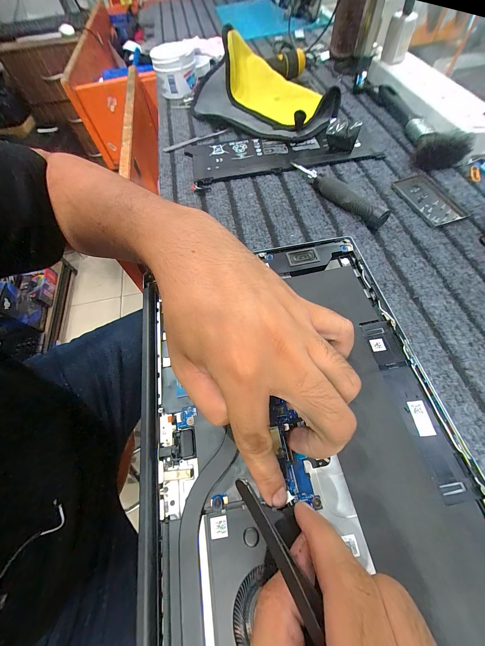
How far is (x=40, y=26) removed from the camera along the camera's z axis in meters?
1.310

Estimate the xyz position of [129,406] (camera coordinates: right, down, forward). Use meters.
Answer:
(-0.204, 0.150, 0.427)

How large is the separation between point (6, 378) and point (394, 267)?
550 mm

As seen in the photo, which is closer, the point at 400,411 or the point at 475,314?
the point at 400,411

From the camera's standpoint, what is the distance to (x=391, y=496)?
0.144m

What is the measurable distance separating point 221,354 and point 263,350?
20 mm

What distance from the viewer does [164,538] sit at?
5.62 inches

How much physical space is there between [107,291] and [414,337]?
1356 mm

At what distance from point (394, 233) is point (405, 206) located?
0.046 metres

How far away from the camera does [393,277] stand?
0.751ft

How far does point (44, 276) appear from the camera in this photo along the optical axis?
3.602 ft

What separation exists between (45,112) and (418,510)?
7.602 feet

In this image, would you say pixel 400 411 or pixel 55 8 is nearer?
pixel 400 411

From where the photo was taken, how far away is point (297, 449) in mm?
143

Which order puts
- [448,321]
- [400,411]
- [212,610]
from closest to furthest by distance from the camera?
[212,610] → [400,411] → [448,321]

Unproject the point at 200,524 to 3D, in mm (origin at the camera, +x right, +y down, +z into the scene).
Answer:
(-25, 121, 142)

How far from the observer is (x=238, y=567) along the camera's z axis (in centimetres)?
13.2

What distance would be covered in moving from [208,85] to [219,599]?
1.992 feet

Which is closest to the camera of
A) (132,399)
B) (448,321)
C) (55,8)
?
(448,321)

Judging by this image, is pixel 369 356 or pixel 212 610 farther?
pixel 369 356

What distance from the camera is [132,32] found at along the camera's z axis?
1102 mm

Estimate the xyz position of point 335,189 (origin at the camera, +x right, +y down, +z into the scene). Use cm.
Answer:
(10.7, -15.4, 27.3)

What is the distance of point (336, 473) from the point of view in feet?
0.500
